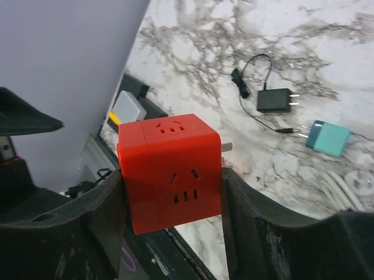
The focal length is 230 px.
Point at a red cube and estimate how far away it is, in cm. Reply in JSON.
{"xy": [170, 158], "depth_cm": 12.6}
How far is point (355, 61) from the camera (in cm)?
31.7
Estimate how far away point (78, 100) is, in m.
0.71
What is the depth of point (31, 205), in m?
0.24
